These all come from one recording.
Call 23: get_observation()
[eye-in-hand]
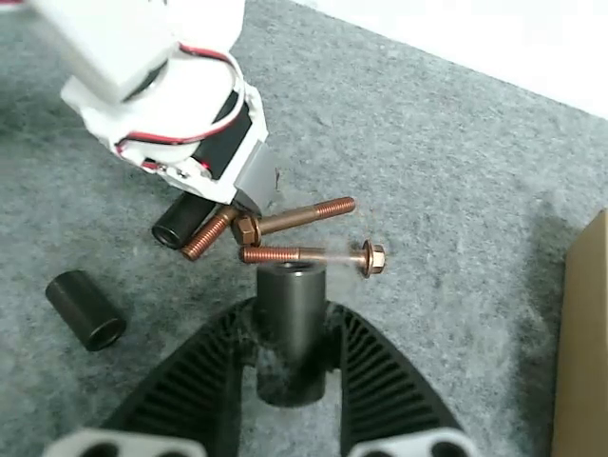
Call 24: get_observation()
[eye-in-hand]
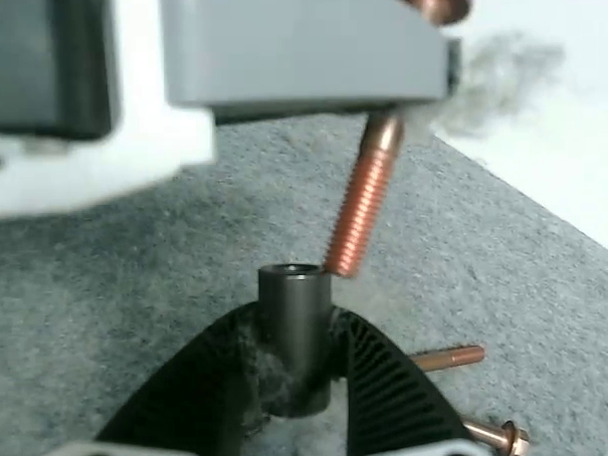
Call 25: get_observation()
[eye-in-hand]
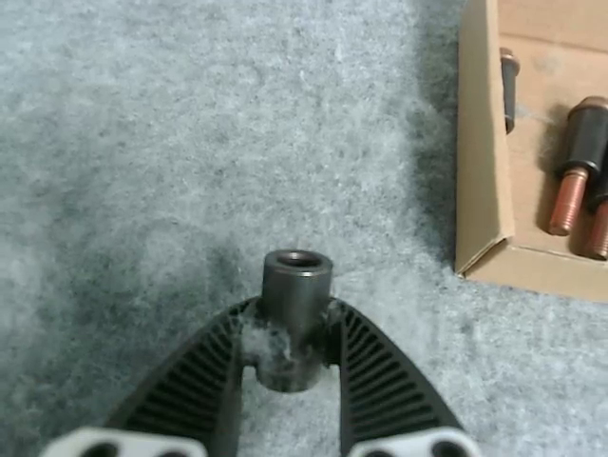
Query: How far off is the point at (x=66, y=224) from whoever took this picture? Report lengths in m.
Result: 0.172
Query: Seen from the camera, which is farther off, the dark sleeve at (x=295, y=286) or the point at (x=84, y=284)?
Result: point at (x=84, y=284)
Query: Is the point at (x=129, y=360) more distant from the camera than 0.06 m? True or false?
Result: true
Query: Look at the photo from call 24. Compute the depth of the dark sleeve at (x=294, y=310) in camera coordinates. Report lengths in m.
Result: 0.110
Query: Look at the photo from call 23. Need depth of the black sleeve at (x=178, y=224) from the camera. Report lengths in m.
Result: 0.216
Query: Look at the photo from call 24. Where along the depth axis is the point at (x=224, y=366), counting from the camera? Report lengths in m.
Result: 0.100
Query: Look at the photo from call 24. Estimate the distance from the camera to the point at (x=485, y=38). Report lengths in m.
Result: 0.442
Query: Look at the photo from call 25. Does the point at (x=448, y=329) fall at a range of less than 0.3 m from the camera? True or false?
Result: true
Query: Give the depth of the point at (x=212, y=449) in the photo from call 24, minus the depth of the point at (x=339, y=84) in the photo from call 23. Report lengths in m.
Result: -0.275
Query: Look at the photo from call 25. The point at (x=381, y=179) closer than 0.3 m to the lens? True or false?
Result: true
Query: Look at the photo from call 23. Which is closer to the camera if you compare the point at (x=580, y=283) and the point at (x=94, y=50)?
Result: point at (x=94, y=50)
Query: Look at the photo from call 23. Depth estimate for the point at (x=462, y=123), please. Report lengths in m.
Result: 0.354
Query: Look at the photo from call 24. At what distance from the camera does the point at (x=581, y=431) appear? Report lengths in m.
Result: 0.252
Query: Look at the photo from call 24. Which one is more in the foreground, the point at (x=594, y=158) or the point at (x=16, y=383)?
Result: point at (x=16, y=383)
